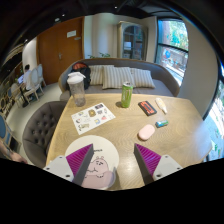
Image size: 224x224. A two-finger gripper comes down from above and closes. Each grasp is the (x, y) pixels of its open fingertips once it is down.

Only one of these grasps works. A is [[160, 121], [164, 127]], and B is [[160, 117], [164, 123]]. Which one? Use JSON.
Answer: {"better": "A", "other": "finger_hits_object"}

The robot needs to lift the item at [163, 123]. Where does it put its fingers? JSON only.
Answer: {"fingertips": [[161, 130], [162, 119]]}

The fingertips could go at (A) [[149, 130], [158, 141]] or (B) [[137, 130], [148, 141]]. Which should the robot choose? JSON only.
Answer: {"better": "B", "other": "finger_hits_object"}

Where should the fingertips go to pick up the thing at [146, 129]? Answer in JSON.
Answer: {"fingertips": [[140, 128], [152, 138]]}

